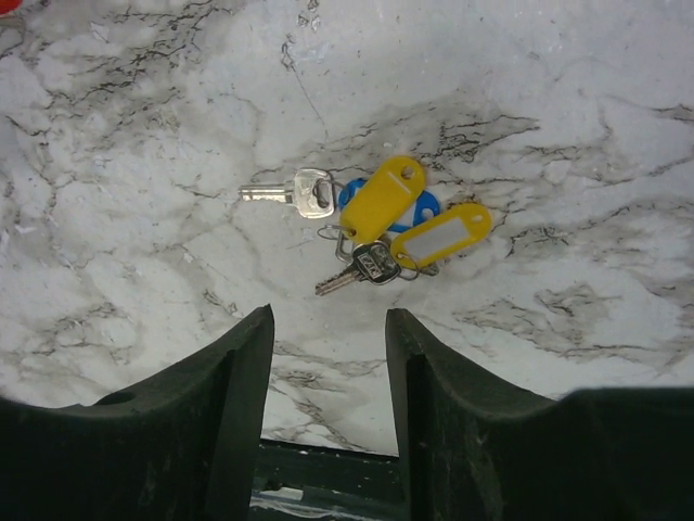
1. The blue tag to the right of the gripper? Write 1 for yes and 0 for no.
1
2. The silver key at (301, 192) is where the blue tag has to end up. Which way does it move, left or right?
Left
